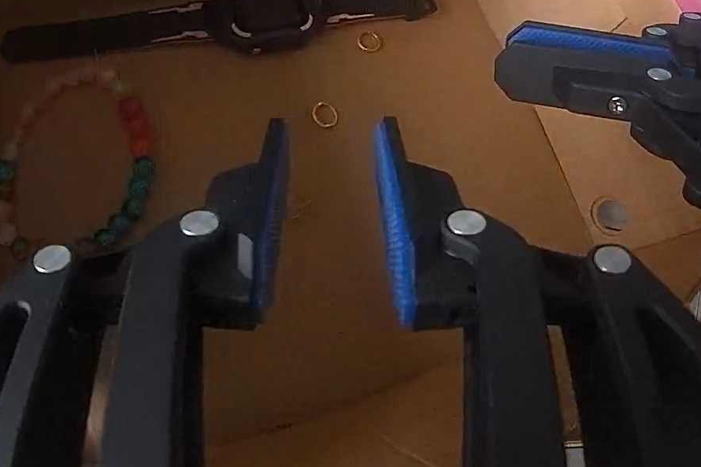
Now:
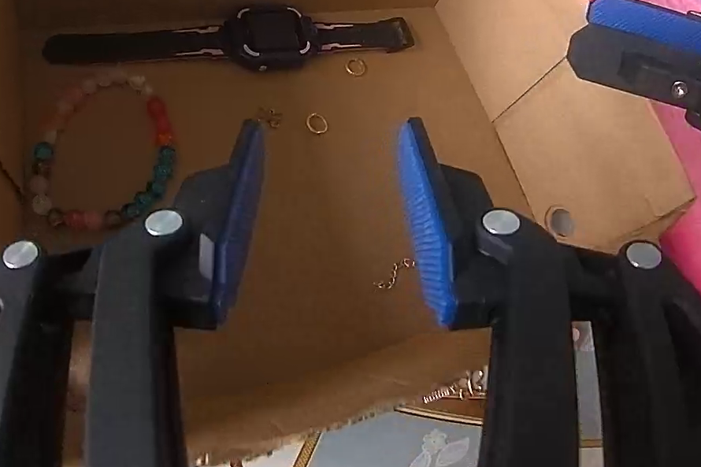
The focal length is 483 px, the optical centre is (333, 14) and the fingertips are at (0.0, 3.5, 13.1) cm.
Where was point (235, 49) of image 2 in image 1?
[221, 29]
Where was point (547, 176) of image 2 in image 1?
[593, 164]
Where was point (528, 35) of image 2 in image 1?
out of view
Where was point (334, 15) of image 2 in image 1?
out of view
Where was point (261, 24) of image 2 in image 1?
out of view
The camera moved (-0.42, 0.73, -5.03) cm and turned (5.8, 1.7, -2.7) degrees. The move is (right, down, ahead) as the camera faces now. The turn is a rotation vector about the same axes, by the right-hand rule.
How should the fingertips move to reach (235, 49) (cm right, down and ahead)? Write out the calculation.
Same point in image 1: (221, 29)
Lens distortion: small
Without the rotation = (221, 29) rotated by (-5.8, -1.7, 2.7) degrees = (203, 73)
Shift in x = 203 - 235 = -32 px
Pixels from centre = 203 - 333 = -130 px
Depth = (focal length × move right - pixels from centre × move ahead) / shift = (483 × (-0.42) - (-130) × (-5.03)) / (-32) = (-202.86 - 653.9) / (-32) = -856.76 / (-32) = 26.8 cm
Right of the camera ≈ -5.6 cm
Down from the camera ≈ 1.9 cm
Offset = (right, down, depth) - fingertips = (-5.6, 1.9, 26.8) - (0.0, 3.5, 13.1) = (-5.6, -1.6, 13.7) cm
Between the fingers? no
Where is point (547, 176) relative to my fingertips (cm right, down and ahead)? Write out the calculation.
Same point in image 1: (593, 164)
Lens distortion: noticeable, but triangulation still works here
Without the rotation = (593, 164) rotated by (-5.8, -1.7, 2.7) degrees = (576, 229)
Shift in y = 229 - 176 = 53 px
Pixels from centre = 229 - 14 = 215 px
Depth = (focal length × move down - pixels from centre × move ahead) / shift = (483 × 0.73 - 215 × (-5.03)) / 53 = (352.59 - (-1081.45)) / 53 = 1434.04 / 53 = 27.1 cm
Right of the camera ≈ 13.4 cm
Down from the camera ≈ 10.1 cm
Offset = (right, down, depth) - fingertips = (13.4, 10.1, 27.1) - (0.0, 3.5, 13.1) = (13.4, 6.6, 14.0) cm
Between the fingers? no
